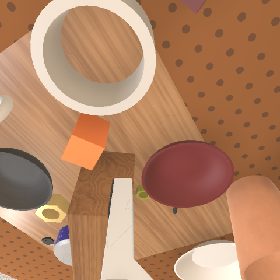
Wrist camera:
Give me the depth of the bowl at column 187, row 174.
31.2 centimeters.
What's the depth of the nut at column 141, row 193 in this frame?
33.9 centimeters.
How far is the surface at column 231, row 241 from where the picture was taken?
41.3 centimeters.
